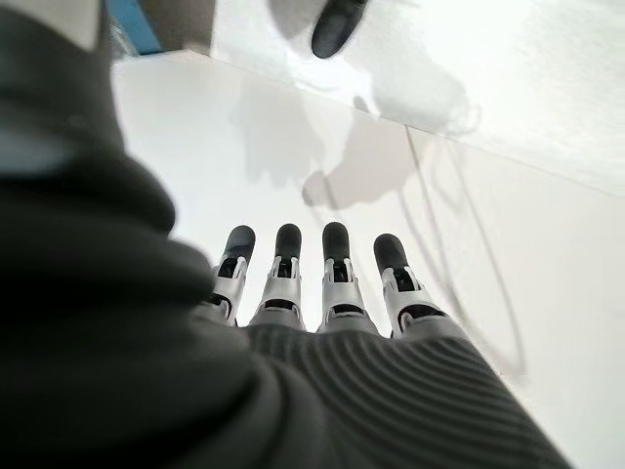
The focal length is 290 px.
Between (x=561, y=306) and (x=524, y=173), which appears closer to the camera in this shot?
(x=561, y=306)

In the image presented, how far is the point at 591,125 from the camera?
1.580 feet

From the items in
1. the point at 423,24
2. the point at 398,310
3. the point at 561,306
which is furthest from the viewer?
the point at 423,24

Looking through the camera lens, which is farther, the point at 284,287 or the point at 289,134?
the point at 289,134

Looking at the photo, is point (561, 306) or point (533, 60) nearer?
point (561, 306)

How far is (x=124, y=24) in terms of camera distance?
379 mm

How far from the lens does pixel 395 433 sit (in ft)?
0.172

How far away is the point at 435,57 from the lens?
19.18 inches

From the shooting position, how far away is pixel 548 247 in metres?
0.300

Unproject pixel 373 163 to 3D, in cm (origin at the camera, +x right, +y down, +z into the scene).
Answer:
(10.3, -8.8, 35.0)

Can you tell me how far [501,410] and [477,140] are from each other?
1.988 feet

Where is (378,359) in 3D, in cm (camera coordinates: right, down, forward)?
(2.1, 2.7, 6.6)

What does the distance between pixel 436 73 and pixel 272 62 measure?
286mm

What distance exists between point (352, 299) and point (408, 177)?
29.2cm

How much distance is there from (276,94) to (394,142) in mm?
191

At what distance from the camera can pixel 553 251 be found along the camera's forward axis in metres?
0.297

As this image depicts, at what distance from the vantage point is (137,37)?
0.406m

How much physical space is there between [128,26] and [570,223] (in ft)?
2.033

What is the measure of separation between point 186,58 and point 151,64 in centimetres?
7.9

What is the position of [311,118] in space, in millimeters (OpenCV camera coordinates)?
(33, -165, 407)

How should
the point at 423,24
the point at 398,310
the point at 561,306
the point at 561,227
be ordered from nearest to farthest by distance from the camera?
the point at 398,310
the point at 561,306
the point at 561,227
the point at 423,24

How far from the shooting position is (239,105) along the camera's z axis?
385mm

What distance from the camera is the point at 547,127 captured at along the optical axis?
0.500 metres
